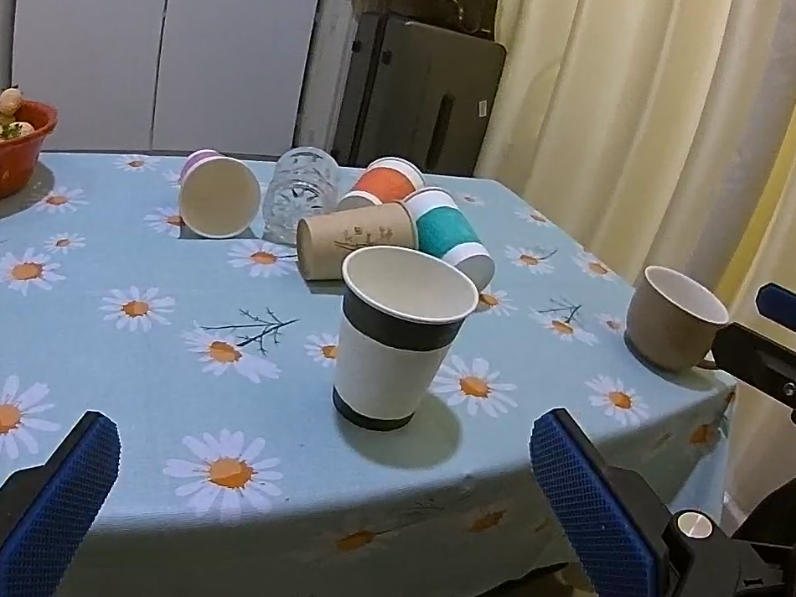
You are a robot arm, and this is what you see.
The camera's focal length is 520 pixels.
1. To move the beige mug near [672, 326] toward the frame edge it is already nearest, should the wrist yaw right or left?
left
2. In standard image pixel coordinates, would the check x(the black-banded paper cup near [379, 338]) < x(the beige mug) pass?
yes
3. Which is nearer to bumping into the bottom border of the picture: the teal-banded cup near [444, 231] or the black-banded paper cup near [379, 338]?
the black-banded paper cup
